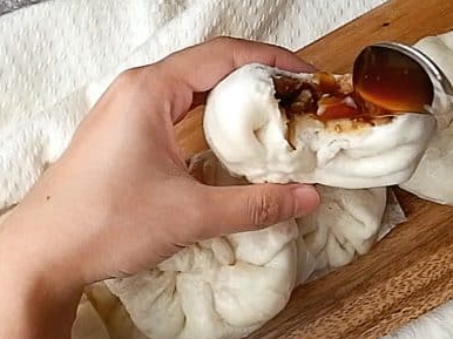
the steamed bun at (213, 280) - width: 0.081 m
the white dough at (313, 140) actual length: 0.088 m
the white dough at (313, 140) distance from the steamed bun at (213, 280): 0.087 m
